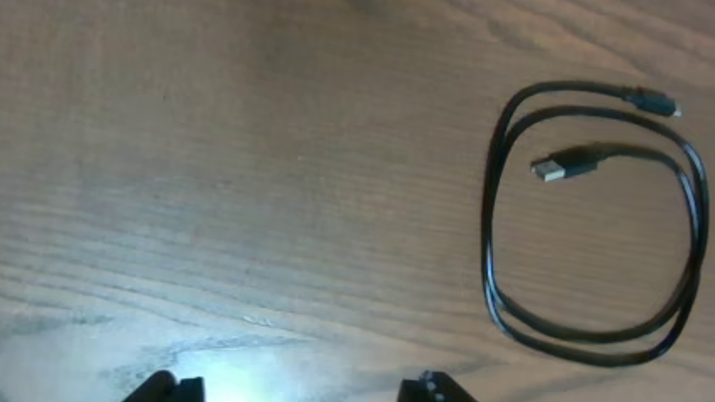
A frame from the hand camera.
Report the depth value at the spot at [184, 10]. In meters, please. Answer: 0.275 m.
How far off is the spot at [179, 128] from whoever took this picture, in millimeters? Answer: 278 mm.
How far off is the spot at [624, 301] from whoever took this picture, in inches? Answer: 13.7 in.
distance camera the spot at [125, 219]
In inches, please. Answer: 10.8 in.
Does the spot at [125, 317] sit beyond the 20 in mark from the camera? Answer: No.
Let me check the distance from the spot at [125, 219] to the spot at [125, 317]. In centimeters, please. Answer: 5.2 cm.
